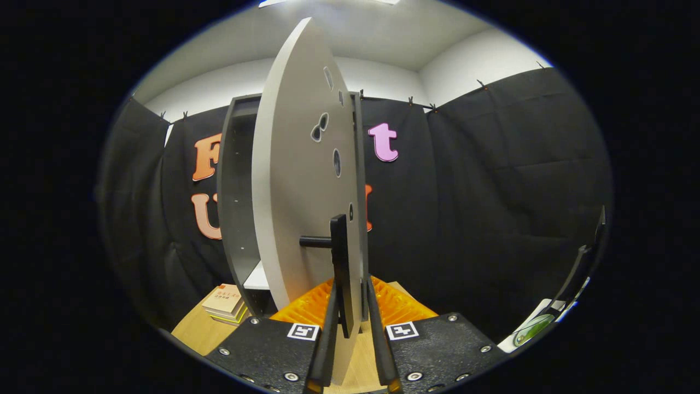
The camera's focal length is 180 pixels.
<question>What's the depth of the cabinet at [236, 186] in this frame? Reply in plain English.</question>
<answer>Maybe 46.2 cm.</answer>
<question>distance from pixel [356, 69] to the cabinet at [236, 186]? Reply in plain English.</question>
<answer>Best guess: 187.2 cm.</answer>
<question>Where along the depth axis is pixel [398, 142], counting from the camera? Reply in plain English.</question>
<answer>Approximately 105.2 cm.</answer>
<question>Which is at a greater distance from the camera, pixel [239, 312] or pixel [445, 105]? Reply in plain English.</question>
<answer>pixel [445, 105]</answer>
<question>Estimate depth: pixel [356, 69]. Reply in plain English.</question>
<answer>Estimated at 138.1 cm.</answer>
